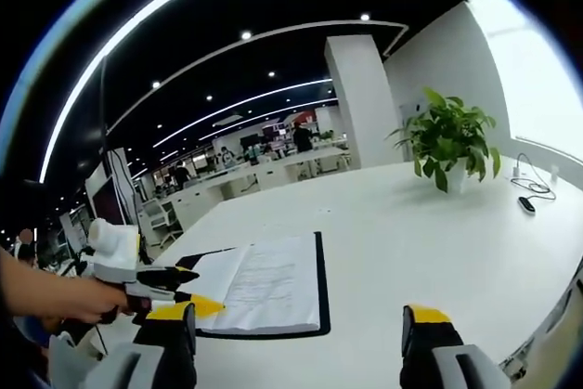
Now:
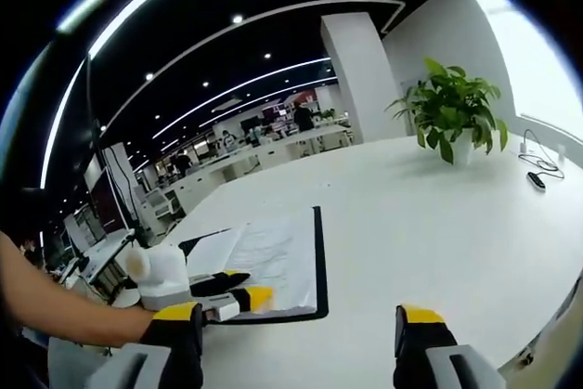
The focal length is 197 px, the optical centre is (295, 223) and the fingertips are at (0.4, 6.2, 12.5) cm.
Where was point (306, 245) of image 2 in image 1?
[308, 268]
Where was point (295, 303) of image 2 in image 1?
[300, 320]
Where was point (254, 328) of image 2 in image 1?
[261, 343]
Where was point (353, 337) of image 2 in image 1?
[354, 350]
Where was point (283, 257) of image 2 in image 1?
[288, 281]
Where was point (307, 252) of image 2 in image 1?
[310, 274]
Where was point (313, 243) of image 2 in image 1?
[315, 266]
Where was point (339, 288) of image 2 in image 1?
[341, 307]
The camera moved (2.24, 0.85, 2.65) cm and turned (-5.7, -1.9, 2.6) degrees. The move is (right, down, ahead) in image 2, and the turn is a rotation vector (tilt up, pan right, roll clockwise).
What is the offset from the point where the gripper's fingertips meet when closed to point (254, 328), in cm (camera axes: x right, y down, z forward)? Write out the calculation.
In image 1: (261, 343)
Lens distortion: significant, but it mostly cancels in the depth
Without the rotation = (261, 343) rotated by (5.7, 1.9, -2.6) degrees = (274, 318)
Shift in x = 274 - 254 = 20 px
Pixels from centre = 274 - 295 = -21 px
Depth = (focal length × move right - pixels from centre × move ahead) / shift = (197 × 2.24 - (-21) × 2.65) / 20 = (441.28 - (-55.65)) / 20 = 496.93 / 20 = 24.8 cm
Right of the camera ≈ -5.8 cm
Down from the camera ≈ 14.8 cm
From the fingertips = (right, down, depth) - fingertips = (-5.8, 14.8, 24.8) - (0.4, 6.2, 12.5) = (-6.2, 8.6, 12.3) cm
Between the fingers? no
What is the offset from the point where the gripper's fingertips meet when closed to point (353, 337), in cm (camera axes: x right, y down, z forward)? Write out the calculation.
In image 1: (354, 350)
Lens distortion: too large to triangulate
Depth ≈ 19.2 cm
Right of the camera ≈ 6.7 cm
Down from the camera ≈ 13.1 cm
From the fingertips = (right, down, depth) - fingertips = (6.7, 13.1, 19.2) - (0.4, 6.2, 12.5) = (6.3, 6.9, 6.7) cm
Between the fingers? no
